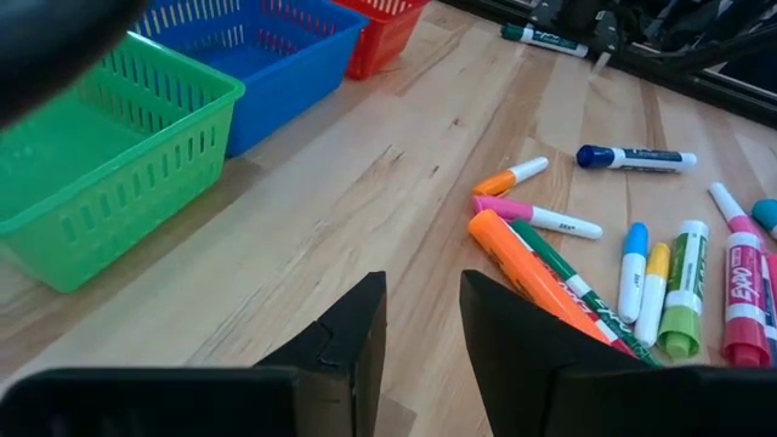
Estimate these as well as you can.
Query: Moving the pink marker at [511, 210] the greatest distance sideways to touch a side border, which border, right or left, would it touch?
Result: Left
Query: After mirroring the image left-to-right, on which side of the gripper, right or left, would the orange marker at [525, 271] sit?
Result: Left
